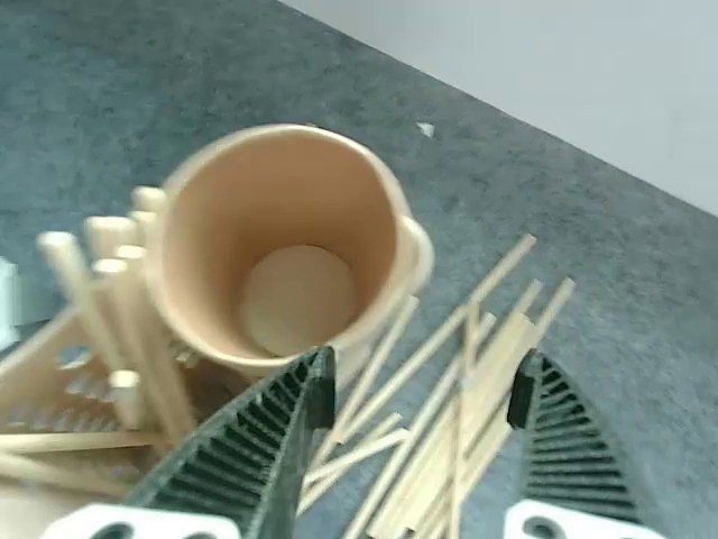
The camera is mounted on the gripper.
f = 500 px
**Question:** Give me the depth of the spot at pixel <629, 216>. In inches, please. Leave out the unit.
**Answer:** 15.6

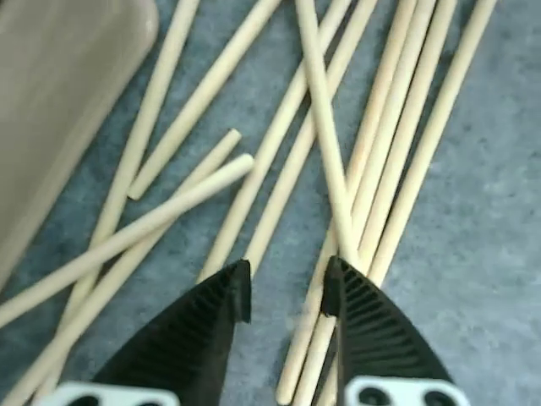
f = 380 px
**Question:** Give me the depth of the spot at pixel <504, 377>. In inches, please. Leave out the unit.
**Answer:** 5.5

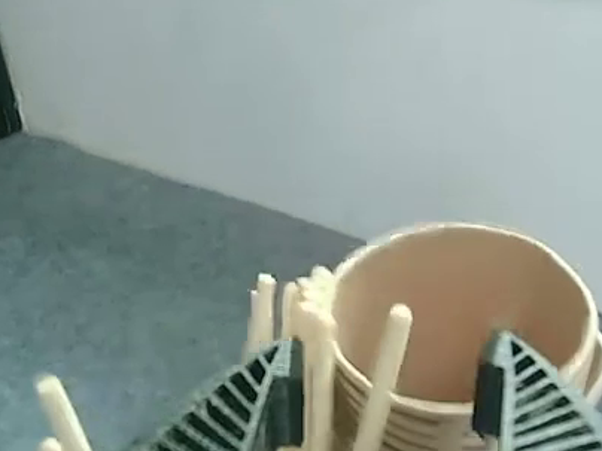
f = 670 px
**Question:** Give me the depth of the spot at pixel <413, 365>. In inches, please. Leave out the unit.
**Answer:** 9.8

